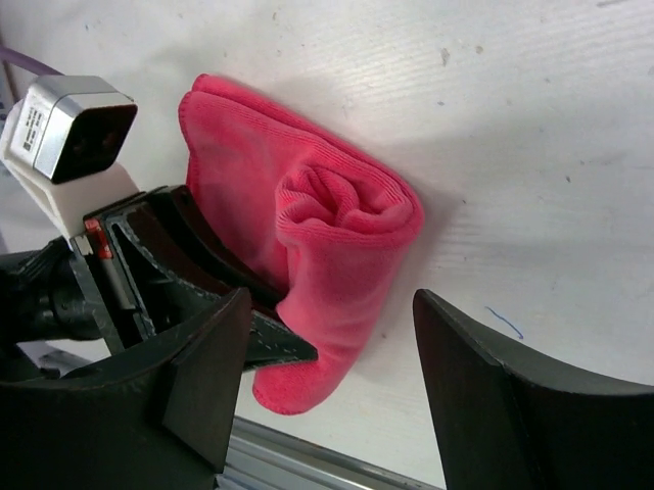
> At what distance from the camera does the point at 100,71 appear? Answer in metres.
0.315 m
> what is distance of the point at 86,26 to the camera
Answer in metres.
0.305 m
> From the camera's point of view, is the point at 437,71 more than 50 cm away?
No
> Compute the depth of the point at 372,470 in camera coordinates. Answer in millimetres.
306 mm
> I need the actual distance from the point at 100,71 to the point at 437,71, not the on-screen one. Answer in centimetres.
27.3 cm
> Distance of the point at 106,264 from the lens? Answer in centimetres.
19.2 cm
